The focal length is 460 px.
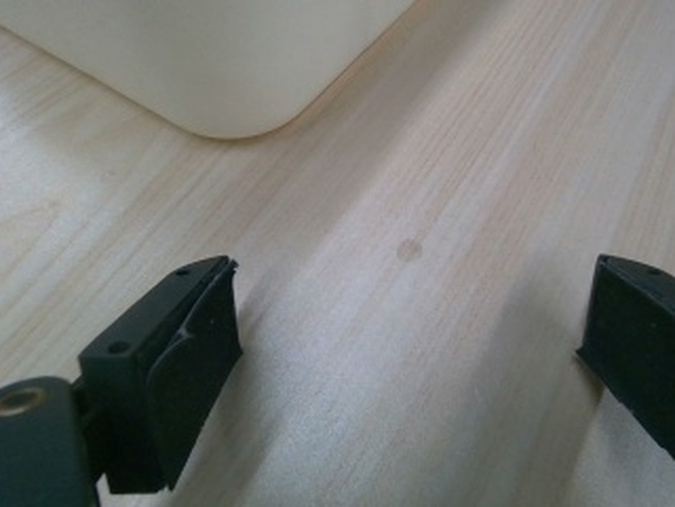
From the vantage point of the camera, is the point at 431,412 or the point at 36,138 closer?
the point at 431,412

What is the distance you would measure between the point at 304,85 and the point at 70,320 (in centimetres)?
8.3

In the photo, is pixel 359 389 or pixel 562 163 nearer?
pixel 359 389

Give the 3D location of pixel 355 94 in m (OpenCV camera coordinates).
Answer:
(0.006, -0.049, 0.141)

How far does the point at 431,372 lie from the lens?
0.100m

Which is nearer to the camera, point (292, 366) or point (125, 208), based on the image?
point (292, 366)

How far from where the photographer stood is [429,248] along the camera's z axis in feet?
0.376

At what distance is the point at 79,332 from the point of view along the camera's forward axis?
10.8 cm

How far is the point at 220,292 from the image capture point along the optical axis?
86 millimetres

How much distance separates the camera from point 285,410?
97 mm

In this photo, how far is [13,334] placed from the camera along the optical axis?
0.358ft

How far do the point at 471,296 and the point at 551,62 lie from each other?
0.300 ft

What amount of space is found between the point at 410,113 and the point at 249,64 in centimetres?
5.0

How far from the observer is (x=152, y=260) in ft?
0.382

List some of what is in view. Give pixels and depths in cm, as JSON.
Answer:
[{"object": "tray", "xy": [226, 72], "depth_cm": 11.1}]

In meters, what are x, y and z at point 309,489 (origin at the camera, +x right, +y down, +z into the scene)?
(-0.005, 0.046, 0.090)

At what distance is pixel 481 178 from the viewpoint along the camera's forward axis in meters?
0.124

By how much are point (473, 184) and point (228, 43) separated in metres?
0.071
